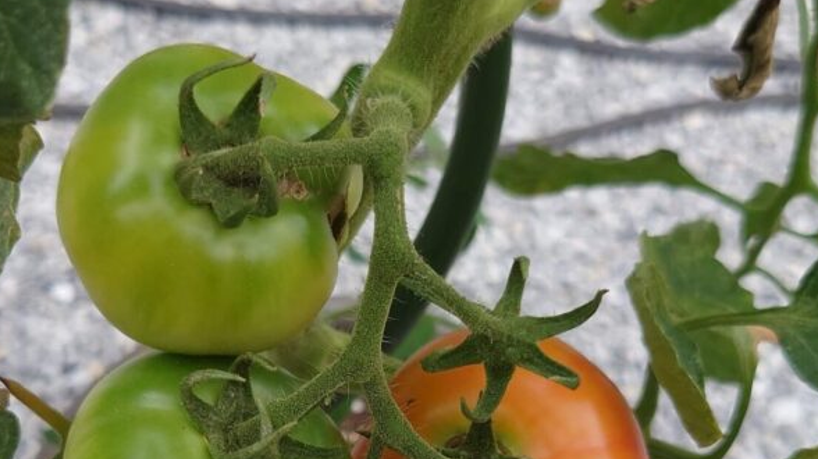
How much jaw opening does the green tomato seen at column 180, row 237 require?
About 6.3 centimeters.
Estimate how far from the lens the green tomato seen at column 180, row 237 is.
Estimated at 42.0 centimeters.
